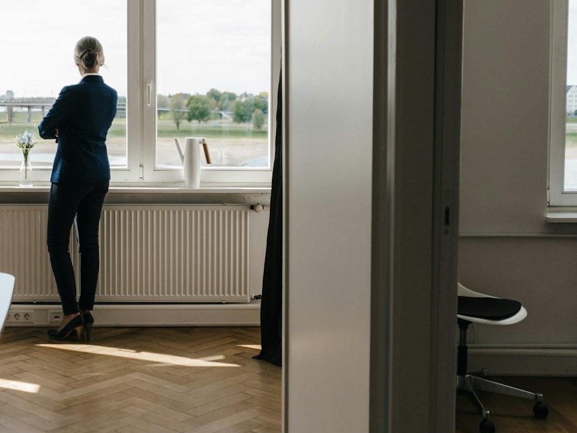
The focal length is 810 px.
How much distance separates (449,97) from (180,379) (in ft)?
7.49

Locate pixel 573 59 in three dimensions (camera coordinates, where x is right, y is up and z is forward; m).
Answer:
(1.51, 0.85, 4.58)

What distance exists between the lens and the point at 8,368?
4.10m

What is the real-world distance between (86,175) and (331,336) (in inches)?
86.5

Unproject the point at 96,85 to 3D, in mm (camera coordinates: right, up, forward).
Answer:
(-1086, 742, 4485)

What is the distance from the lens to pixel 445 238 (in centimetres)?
246

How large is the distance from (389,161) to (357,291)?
0.42 m

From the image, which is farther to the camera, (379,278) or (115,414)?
(115,414)

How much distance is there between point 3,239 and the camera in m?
4.76

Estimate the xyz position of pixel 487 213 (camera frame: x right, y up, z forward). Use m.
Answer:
(0.99, 0.02, 4.32)

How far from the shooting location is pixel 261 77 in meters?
5.11

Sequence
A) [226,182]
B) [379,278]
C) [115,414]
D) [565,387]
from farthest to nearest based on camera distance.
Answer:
[226,182], [565,387], [115,414], [379,278]

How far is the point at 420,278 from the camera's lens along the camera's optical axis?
8.08ft

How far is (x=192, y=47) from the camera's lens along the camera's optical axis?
5.01 meters

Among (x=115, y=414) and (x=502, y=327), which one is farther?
(x=502, y=327)

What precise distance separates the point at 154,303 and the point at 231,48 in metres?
1.67

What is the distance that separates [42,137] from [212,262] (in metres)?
1.29

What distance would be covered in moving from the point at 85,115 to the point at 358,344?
8.22 feet

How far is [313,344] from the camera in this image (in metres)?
2.97

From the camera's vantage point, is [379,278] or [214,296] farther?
[214,296]

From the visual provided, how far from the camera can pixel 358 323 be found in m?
2.56

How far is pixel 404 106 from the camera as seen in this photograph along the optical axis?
93.1 inches

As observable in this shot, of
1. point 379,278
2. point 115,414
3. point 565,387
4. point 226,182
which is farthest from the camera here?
point 226,182
